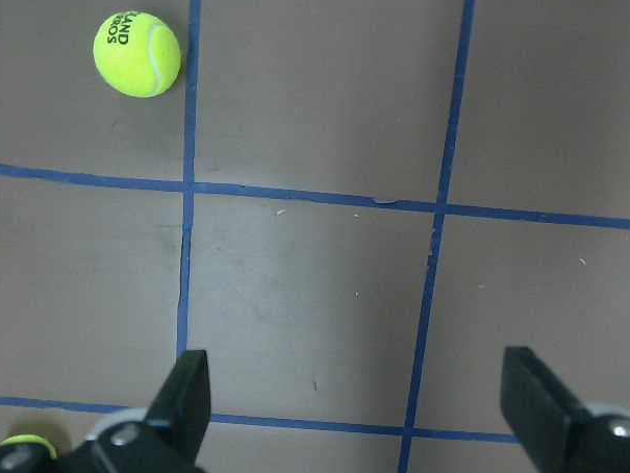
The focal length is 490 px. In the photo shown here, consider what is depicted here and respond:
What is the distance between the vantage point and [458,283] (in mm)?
475

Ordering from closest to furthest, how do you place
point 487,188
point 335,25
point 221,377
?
1. point 335,25
2. point 487,188
3. point 221,377

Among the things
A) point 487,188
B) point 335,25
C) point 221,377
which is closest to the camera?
point 335,25

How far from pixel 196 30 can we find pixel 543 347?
448 millimetres

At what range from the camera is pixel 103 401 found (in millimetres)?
497

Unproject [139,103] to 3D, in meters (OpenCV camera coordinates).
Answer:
(-0.158, -0.119, 0.438)

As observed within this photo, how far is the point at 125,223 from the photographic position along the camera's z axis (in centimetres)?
46.0

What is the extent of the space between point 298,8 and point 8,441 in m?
0.511

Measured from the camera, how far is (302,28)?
16.80 inches

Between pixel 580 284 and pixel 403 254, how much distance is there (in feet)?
0.587

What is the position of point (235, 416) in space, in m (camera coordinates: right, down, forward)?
(-0.081, 0.185, 0.501)

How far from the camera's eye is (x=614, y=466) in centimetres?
8.1

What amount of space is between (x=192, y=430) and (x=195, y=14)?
0.391 meters

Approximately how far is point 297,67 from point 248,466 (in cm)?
40.4

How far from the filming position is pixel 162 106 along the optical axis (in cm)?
43.9

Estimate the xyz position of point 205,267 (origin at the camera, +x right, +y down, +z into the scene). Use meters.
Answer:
(-0.105, 0.030, 0.469)

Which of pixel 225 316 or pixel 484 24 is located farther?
pixel 225 316

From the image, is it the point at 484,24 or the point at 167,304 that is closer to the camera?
the point at 484,24

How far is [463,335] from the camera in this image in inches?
19.13

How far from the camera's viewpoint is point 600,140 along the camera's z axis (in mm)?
448

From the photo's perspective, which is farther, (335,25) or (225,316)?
(225,316)

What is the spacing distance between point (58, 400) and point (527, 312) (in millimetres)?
481

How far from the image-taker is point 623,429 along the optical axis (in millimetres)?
93
